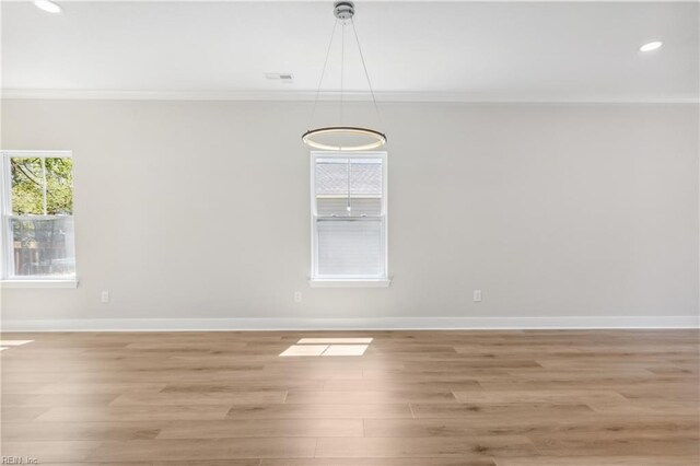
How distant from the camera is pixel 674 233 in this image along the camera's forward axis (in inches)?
150

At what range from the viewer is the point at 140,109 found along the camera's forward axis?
371 cm

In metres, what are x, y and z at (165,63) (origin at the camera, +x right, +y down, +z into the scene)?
(-1.76, -1.61, 3.01)

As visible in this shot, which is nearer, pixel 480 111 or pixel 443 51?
pixel 443 51

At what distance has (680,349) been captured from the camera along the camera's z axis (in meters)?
3.17

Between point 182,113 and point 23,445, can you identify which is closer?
point 23,445

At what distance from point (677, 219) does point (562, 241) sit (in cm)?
140

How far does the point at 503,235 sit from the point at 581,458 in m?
2.55

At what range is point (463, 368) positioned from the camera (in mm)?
2748

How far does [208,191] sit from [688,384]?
4.82 metres

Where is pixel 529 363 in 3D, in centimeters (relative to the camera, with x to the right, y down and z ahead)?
(162, 118, 284)

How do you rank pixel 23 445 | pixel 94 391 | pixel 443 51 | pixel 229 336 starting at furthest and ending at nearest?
pixel 229 336 > pixel 443 51 > pixel 94 391 > pixel 23 445

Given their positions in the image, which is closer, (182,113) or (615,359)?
(615,359)

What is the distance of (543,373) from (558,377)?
0.36 feet

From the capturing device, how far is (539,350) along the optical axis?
10.3ft

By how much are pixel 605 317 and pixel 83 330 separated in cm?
623

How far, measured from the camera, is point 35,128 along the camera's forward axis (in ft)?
12.1

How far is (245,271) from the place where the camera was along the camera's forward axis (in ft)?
12.4

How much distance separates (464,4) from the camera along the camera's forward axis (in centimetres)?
221

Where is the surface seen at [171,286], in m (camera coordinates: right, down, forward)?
(-2.13, 0.63, 3.76)

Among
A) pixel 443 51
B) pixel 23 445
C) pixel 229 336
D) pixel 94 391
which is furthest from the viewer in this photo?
pixel 229 336

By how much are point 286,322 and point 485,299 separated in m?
2.43

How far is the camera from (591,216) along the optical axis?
12.5 ft
